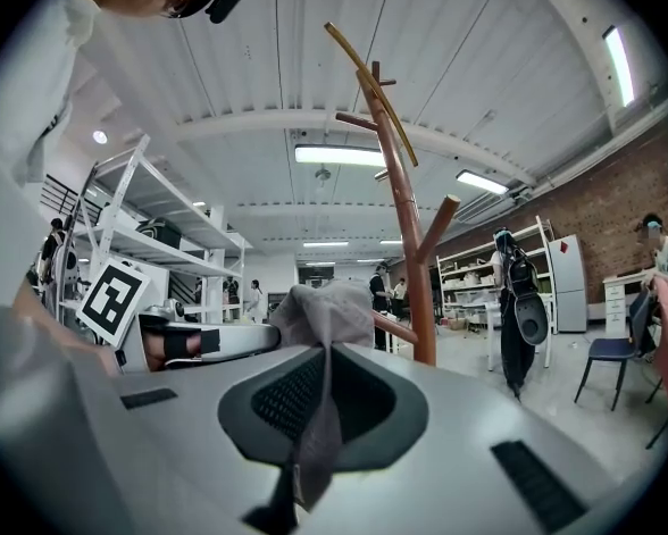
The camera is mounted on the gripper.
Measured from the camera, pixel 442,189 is 2.81 metres away.
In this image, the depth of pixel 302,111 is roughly 1.32 metres.
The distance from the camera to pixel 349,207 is 3.40 metres.
